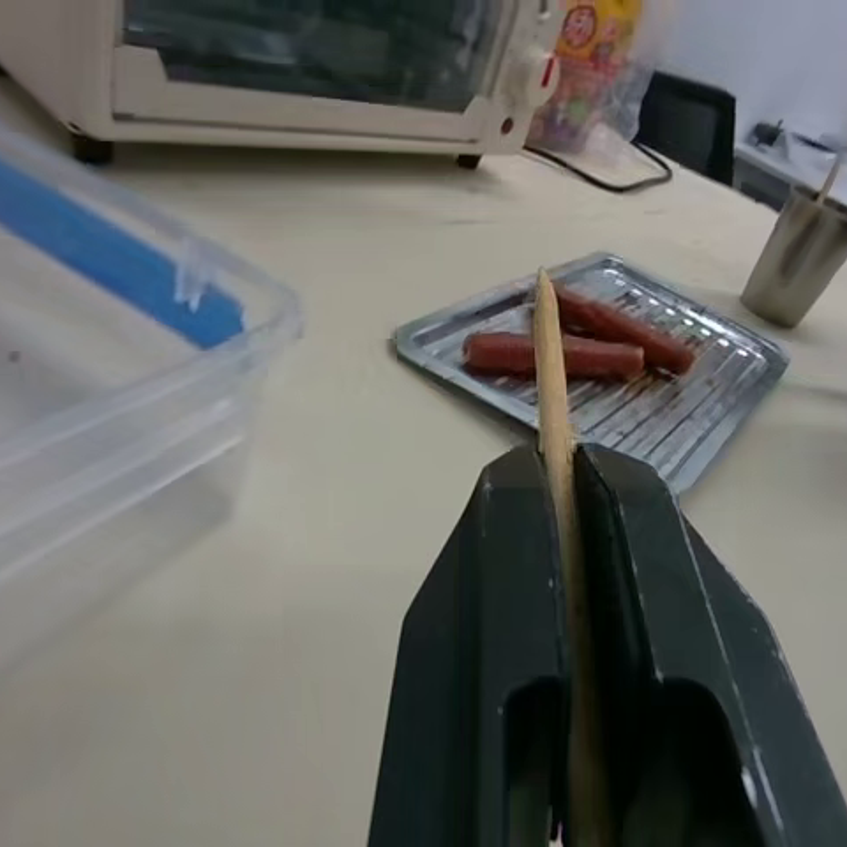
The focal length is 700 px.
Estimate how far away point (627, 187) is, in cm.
69.1
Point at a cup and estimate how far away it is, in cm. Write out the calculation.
Location: (814, 239)
Opposite edges: (766, 244), (831, 277)
Size in pixels = √((831 − 766)² + (277 − 244)²) = 73 px
Physical size ≈ 5.1 cm
Depth = focal length × physical size / size in pixels = 700 × 5.1 / 73 = 48.9 cm
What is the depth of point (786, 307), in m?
0.509
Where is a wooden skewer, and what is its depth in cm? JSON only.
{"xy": [590, 812], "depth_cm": 6.4}
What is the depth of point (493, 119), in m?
0.535
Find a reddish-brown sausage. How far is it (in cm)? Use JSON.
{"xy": [500, 353], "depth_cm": 30.4}
